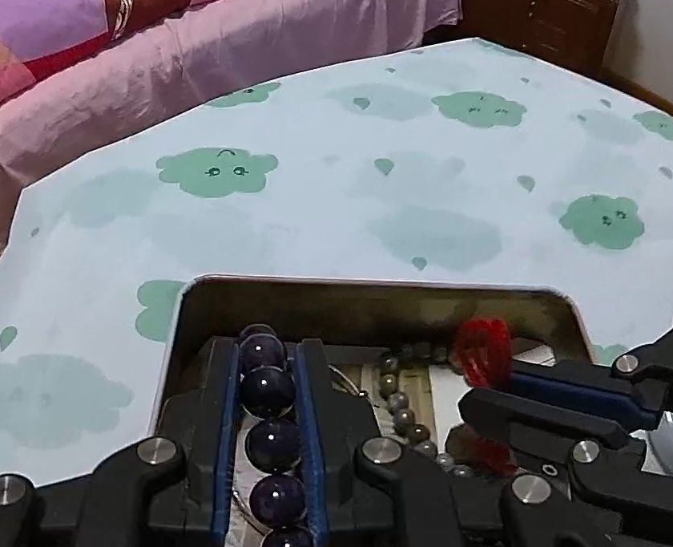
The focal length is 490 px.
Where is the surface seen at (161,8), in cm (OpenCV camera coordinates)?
(-28.9, -45.2, 71.7)

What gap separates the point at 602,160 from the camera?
0.984ft

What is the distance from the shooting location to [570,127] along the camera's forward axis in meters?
0.319

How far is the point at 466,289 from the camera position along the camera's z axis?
17.2 cm

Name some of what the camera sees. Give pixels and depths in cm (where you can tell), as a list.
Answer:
- dark purple bead bracelet [274,437]
- round table [418,188]: 26.8 cm
- metal tin [378,297]: 17.4 cm

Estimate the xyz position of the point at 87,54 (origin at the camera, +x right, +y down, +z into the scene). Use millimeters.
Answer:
(-376, -334, 634)

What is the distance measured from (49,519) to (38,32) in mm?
746

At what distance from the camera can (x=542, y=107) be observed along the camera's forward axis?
329 millimetres

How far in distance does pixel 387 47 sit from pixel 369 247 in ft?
3.644

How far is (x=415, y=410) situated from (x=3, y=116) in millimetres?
655

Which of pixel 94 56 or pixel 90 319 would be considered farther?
pixel 94 56

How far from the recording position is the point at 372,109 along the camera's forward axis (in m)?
0.309

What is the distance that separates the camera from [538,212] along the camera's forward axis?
26.4 cm

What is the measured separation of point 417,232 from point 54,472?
0.644ft

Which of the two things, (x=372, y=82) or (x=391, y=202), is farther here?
(x=372, y=82)

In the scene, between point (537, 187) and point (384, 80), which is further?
point (384, 80)

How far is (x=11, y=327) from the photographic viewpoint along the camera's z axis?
18.4 cm

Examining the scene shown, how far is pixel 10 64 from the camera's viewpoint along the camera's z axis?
540 mm
